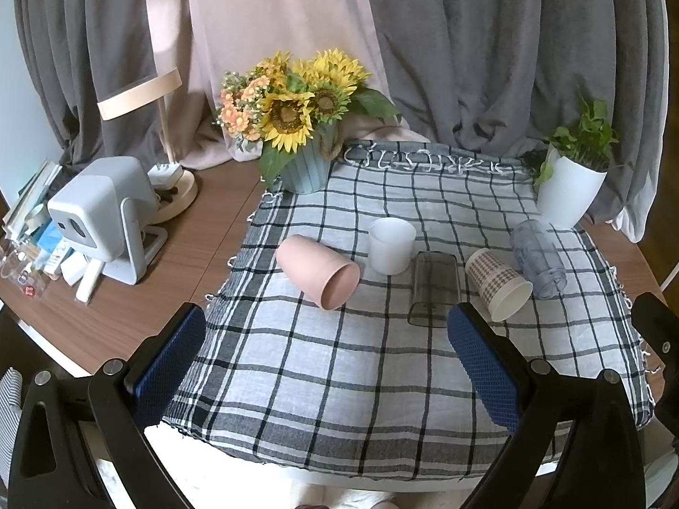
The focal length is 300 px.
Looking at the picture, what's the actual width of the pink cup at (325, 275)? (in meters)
approx. 0.064 m
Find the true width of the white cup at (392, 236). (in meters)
approx. 0.061 m
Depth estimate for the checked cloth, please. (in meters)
approx. 0.299 m
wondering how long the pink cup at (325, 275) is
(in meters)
approx. 0.120 m
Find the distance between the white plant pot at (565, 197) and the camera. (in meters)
approx. 0.426 m
